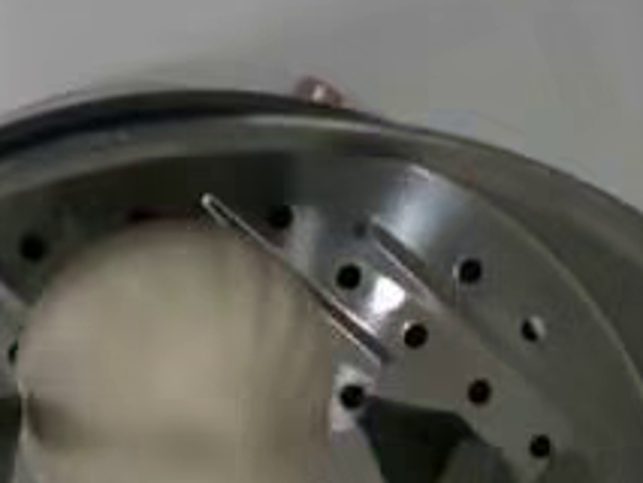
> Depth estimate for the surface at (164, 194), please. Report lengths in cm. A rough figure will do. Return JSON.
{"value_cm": 24}
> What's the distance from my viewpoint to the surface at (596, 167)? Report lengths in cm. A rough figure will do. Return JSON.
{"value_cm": 45}
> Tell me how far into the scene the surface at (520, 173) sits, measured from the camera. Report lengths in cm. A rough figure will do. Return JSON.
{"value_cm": 19}
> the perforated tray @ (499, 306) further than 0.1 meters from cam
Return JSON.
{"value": true}
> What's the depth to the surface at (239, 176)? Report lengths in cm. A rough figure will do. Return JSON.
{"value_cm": 25}
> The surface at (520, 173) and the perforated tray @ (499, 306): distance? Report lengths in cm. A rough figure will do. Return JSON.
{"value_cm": 9}
